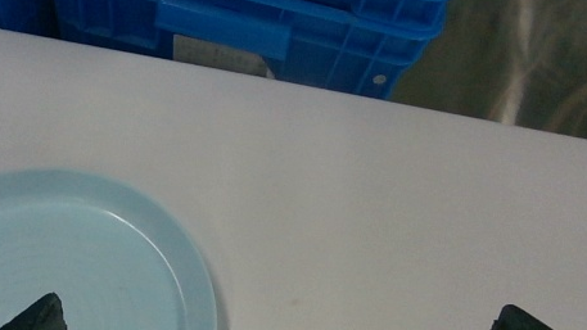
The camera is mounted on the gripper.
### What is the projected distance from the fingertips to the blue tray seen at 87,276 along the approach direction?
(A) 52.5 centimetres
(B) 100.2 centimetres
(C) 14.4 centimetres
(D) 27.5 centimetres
C

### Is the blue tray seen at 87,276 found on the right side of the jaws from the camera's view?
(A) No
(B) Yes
A

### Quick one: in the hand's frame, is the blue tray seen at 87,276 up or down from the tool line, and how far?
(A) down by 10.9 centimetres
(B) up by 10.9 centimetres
A

